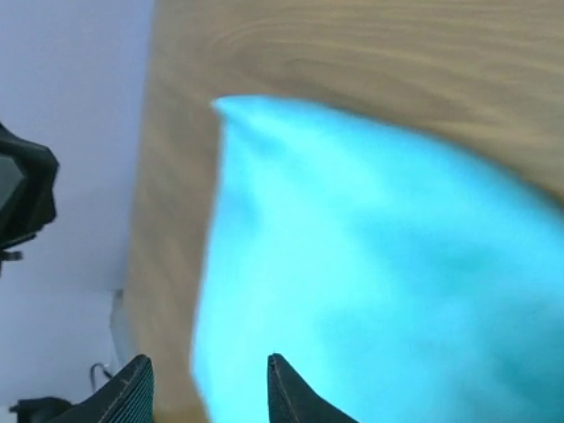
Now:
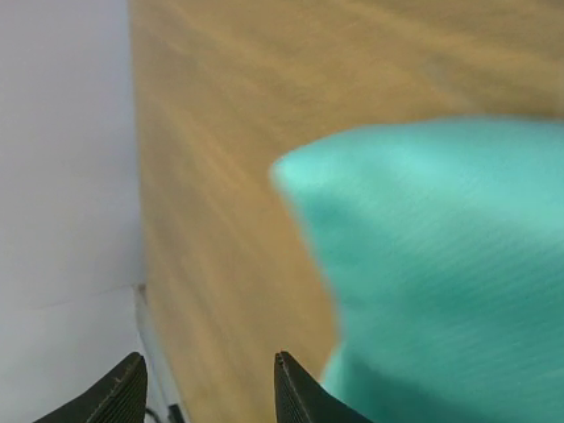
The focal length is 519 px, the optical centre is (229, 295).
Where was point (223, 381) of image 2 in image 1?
[172, 320]
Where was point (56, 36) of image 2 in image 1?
[91, 95]
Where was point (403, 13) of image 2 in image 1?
[262, 84]
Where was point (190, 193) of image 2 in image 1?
[168, 196]
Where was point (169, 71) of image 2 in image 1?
[166, 121]
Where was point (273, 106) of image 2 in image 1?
[217, 131]
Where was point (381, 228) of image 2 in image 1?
[230, 143]
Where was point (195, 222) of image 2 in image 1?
[169, 215]
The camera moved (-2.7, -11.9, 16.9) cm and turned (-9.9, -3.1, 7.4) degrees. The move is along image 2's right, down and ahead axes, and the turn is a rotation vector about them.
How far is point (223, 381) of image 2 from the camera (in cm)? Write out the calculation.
Same point in image 1: (172, 320)
Lens distortion: small
With the camera's turn undone = (172, 320) rotated by (9.9, 3.1, -7.4) degrees = (198, 236)
Disparity in y = 236 - 381 = -145 px
Pixels from centre = 236 - 295 = -59 px
Depth = (focal length × move down - pixels from centre × move ahead) / disparity = (519 × (-11.9) - (-59) × 16.9) / (-145) = (-6176.1 - (-997.1)) / (-145) = -5179 / (-145) = 35.7 cm
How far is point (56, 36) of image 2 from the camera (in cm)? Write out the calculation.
Same point in image 1: (91, 95)
Lens distortion: small
With the camera's turn undone = (91, 95) rotated by (9.9, 3.1, -7.4) degrees = (78, 8)
Disparity in y = 8 - 36 = -28 px
Pixels from centre = 8 - 295 = -287 px
Depth = (focal length × move down - pixels from centre × move ahead) / disparity = (519 × (-11.9) - (-287) × 16.9) / (-28) = (-6176.1 - (-4850.3)) / (-28) = -1325.8 / (-28) = 47.4 cm
